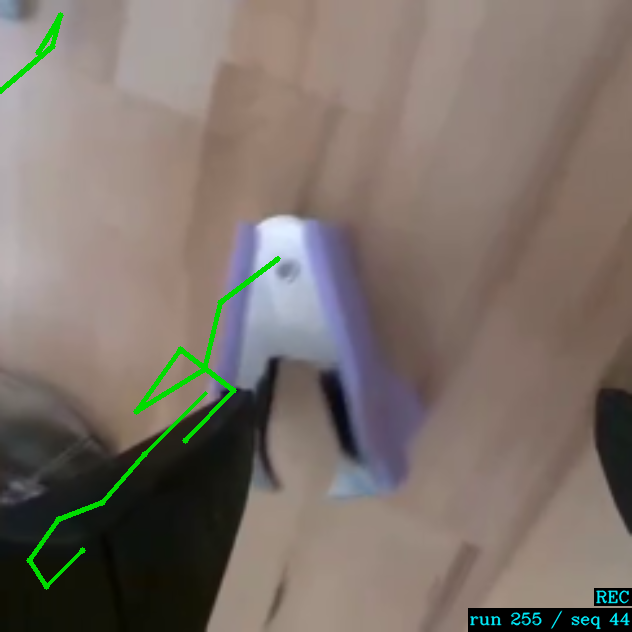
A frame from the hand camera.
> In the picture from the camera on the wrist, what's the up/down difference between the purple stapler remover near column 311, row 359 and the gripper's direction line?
up by 1.1 centimetres
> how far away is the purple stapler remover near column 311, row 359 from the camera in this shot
11.0 centimetres
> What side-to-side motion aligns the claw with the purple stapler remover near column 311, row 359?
left by 2.3 centimetres
